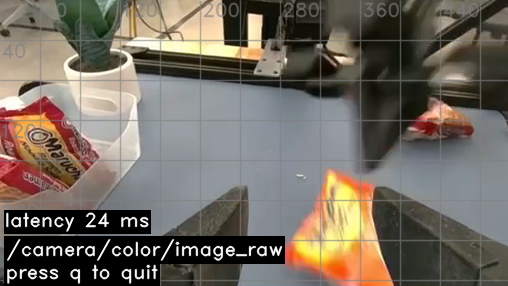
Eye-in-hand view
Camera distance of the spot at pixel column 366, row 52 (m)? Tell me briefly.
I'd say 0.265 m.
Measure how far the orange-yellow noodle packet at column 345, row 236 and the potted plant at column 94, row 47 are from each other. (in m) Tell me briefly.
Best guess: 0.432 m.
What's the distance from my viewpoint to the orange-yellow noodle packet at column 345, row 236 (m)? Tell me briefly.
Depth: 0.309 m.
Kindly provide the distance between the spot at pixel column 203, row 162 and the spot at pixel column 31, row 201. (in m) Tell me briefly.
About 0.203 m.
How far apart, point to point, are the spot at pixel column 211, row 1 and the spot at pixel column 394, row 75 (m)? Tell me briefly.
3.988 m or so.
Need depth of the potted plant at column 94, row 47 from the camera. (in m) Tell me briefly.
Its depth is about 0.496 m.
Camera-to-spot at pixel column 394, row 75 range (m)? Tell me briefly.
That's 0.256 m.
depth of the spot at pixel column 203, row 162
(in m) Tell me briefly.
0.456 m from the camera.
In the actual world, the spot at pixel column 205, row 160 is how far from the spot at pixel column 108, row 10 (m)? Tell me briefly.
I'd say 0.252 m.
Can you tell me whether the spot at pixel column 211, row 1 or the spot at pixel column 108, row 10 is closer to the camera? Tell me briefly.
The spot at pixel column 108, row 10.
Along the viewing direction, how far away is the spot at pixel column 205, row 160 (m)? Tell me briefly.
Looks like 0.460 m.
